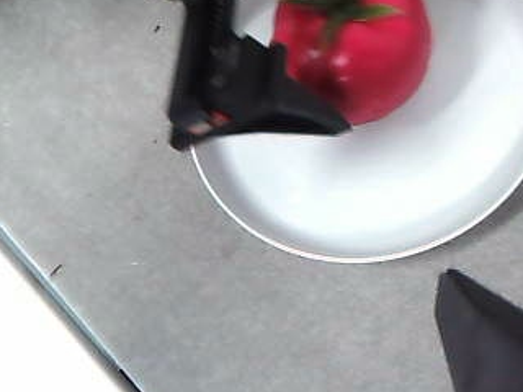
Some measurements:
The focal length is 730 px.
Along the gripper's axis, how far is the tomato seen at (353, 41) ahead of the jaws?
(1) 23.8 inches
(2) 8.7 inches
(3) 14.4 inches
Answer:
(2) 8.7 inches
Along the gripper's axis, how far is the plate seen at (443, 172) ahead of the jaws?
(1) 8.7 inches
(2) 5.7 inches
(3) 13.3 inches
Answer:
(1) 8.7 inches
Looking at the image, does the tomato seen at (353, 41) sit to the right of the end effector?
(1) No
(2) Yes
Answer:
(2) Yes
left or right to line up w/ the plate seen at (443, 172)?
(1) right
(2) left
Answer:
(1) right
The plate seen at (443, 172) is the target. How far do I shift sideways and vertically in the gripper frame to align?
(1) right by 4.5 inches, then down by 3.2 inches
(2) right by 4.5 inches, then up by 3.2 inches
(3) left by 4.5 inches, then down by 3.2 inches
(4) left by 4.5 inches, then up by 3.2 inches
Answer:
(1) right by 4.5 inches, then down by 3.2 inches
